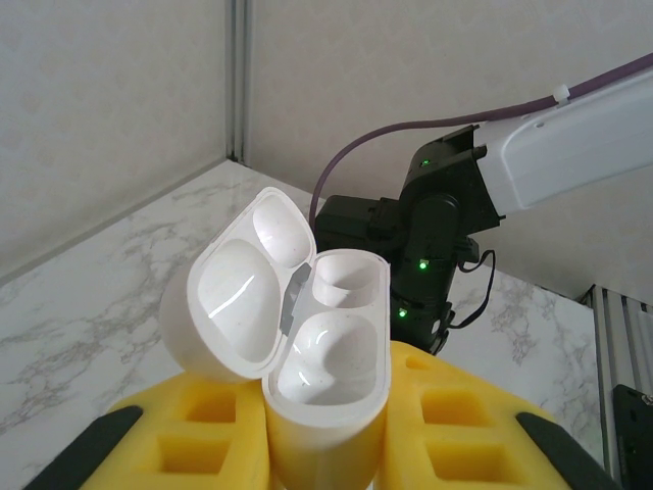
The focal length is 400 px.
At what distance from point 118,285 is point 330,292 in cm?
50.1

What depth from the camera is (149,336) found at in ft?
1.513

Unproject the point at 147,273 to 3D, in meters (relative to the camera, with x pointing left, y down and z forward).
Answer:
(0.240, 0.039, 0.537)

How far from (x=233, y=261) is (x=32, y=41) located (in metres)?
0.523

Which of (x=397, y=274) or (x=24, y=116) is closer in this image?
(x=397, y=274)

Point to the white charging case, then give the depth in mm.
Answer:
(332, 352), 76 mm

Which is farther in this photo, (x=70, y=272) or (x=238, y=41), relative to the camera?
(x=238, y=41)

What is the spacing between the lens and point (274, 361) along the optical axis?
0.069 meters

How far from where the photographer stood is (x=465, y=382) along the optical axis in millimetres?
69

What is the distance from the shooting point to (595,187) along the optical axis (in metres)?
0.594

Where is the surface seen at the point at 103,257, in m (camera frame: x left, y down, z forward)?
(0.306, 0.019, 0.546)

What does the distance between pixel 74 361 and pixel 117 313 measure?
0.237ft

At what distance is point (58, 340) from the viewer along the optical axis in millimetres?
439

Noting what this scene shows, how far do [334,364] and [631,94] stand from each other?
0.251m

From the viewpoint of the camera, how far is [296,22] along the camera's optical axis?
67.4 cm

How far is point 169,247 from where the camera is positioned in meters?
0.583

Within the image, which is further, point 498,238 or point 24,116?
point 498,238

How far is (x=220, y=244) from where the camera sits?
7.3cm
